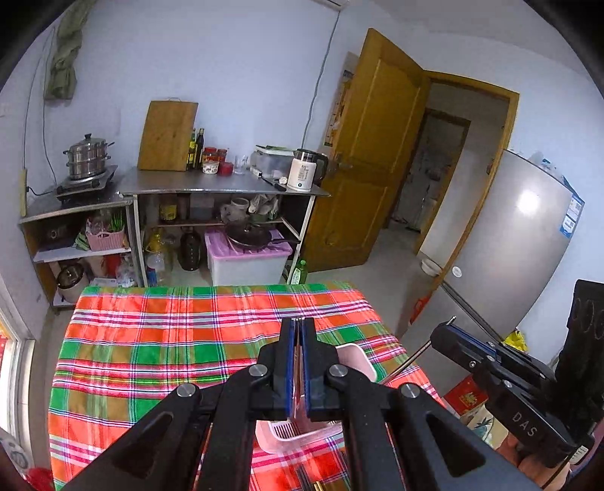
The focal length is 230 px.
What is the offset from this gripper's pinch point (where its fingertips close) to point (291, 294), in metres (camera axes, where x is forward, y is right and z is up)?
(0.457, -0.019, -0.043)

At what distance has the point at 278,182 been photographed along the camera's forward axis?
4.455 feet

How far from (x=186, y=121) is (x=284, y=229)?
102.8cm

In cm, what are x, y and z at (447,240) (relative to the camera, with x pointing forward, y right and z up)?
(251.5, 188.4, 30.8)

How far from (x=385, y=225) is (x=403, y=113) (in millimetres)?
2164

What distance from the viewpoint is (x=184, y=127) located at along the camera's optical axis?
1.084 metres

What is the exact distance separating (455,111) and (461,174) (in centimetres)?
87.5

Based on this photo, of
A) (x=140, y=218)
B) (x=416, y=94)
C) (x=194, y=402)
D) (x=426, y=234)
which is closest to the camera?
(x=194, y=402)

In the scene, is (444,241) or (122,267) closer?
(122,267)

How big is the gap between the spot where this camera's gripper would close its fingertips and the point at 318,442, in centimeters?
29.9

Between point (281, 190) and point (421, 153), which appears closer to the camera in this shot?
point (281, 190)

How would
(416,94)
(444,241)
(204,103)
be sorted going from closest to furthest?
(204,103) → (416,94) → (444,241)

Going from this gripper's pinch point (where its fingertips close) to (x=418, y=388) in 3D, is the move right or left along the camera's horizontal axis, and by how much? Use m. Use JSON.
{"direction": "right", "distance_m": 0.041}

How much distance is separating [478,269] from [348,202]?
3.495 ft

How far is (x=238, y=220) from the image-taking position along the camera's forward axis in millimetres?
1488

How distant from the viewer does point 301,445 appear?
282mm

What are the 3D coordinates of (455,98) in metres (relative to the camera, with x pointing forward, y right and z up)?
(1.881, 2.001, 2.128)

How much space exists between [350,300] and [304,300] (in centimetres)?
13.4

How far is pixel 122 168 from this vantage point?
105.9cm

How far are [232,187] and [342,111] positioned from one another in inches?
33.85

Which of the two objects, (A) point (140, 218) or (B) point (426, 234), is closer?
(A) point (140, 218)

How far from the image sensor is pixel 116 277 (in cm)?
111.5

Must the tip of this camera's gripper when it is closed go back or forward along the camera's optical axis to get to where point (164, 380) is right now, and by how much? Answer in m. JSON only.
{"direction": "forward", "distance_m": 0.170}

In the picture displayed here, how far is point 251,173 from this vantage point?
1445 millimetres

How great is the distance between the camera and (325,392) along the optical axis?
0.072m

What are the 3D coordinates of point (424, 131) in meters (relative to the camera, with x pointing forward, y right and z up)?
(2.685, 1.870, 1.989)

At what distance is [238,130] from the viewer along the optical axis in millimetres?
1315
